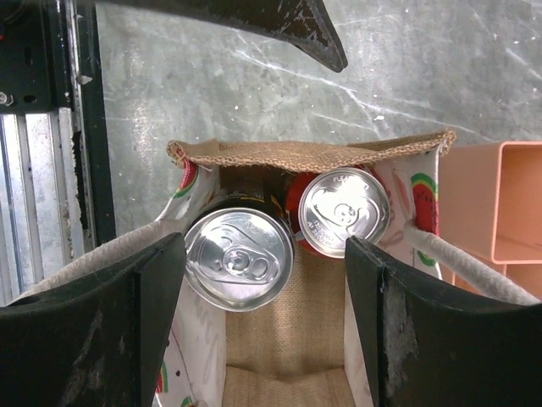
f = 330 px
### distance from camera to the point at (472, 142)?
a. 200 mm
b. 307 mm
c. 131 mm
b

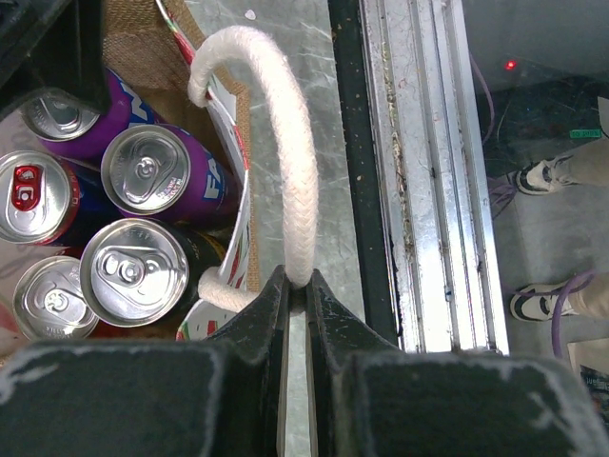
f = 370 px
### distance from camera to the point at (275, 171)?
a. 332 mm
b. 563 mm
a

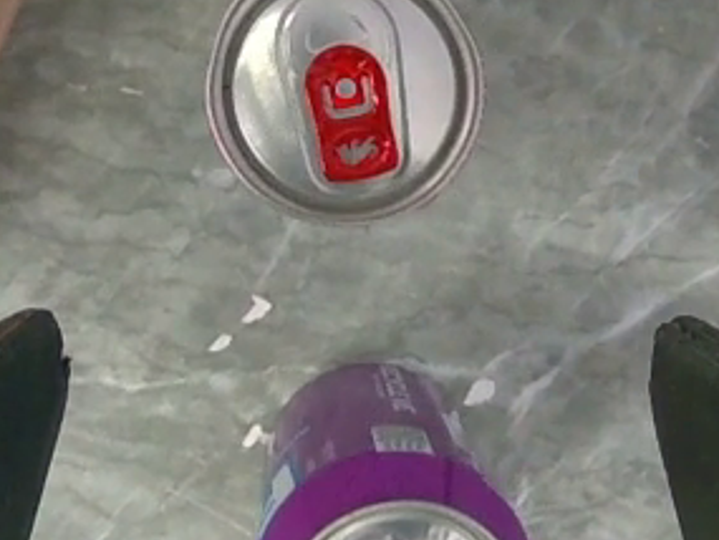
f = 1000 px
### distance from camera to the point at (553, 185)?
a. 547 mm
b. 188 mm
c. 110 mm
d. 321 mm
d

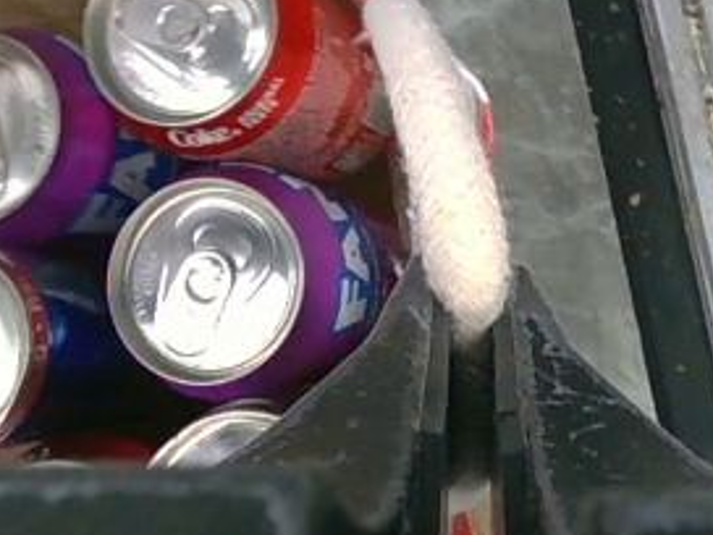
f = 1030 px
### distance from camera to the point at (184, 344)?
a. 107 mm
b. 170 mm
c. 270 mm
c

